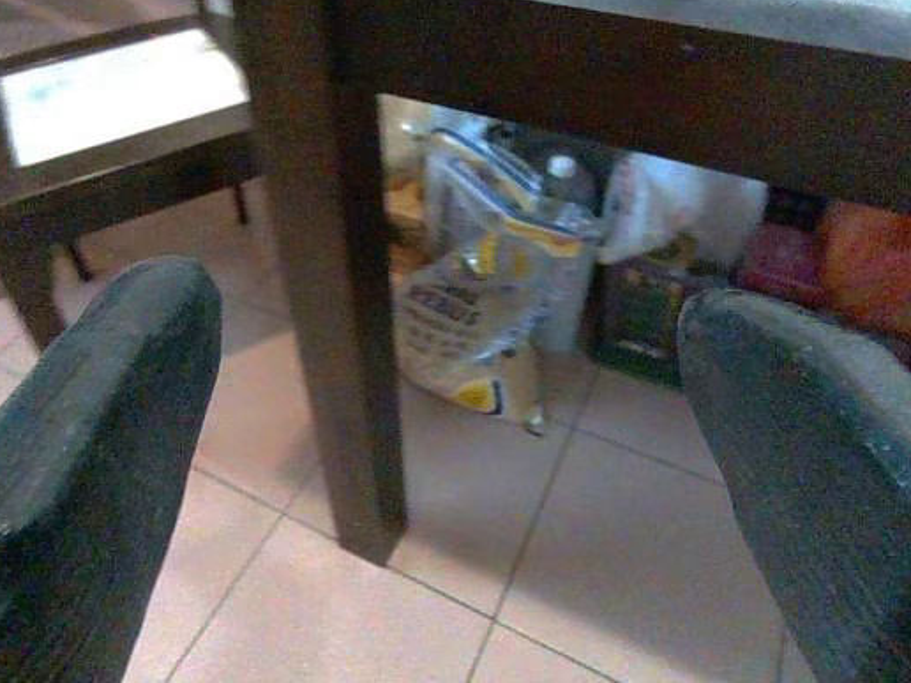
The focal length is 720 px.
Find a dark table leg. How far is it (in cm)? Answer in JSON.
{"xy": [315, 126], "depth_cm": 44.2}
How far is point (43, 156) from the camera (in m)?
0.756
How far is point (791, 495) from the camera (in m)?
0.077
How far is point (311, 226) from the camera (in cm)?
50.1
